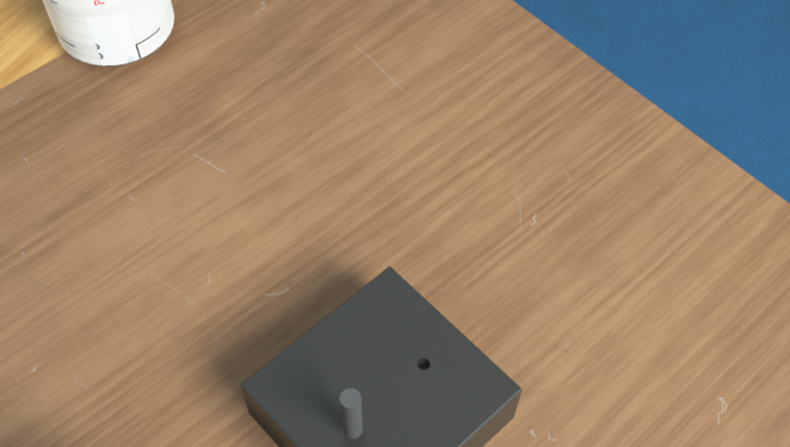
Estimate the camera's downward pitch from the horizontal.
57°
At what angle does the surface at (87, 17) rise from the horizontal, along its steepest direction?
90°
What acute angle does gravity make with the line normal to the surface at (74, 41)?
90°
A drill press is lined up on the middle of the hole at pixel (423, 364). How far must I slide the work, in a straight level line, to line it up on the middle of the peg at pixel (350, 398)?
3 cm
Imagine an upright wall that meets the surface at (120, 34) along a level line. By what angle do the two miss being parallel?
0°
